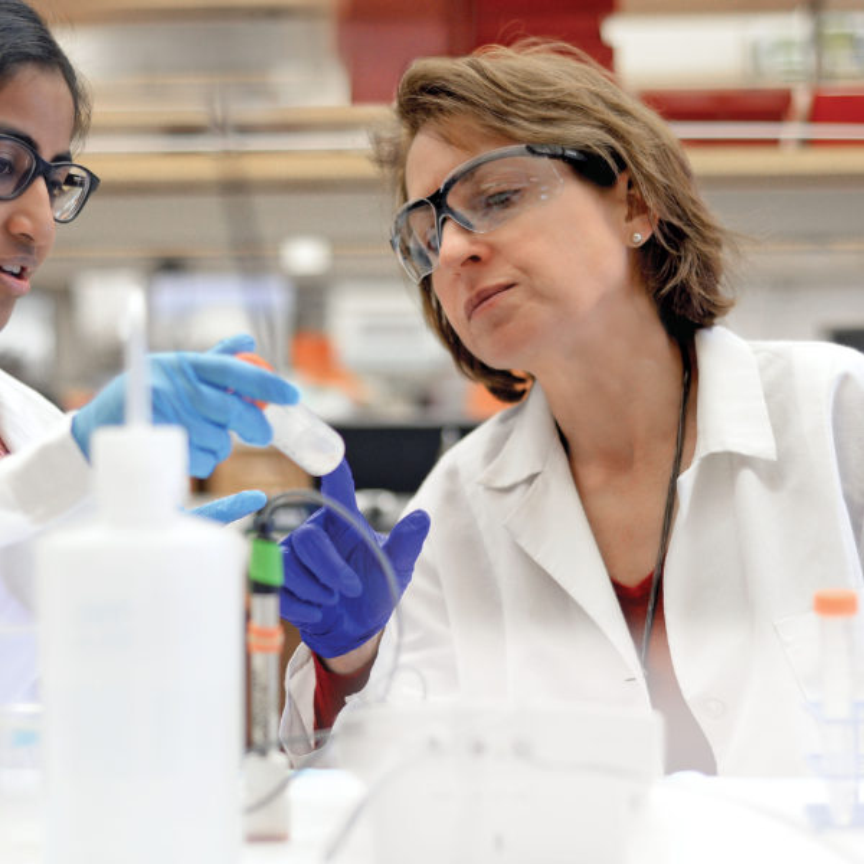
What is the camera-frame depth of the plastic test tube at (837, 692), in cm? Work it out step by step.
Edges: (834, 588), (834, 823)
True size across the view ≈ 15.7 cm
Apparent size = 823 - 588 = 235 px
Focal length ≈ 1280 px
Depth = focal length × true size / apparent size = 1280 × 15.7 / 235 = 85.5 cm
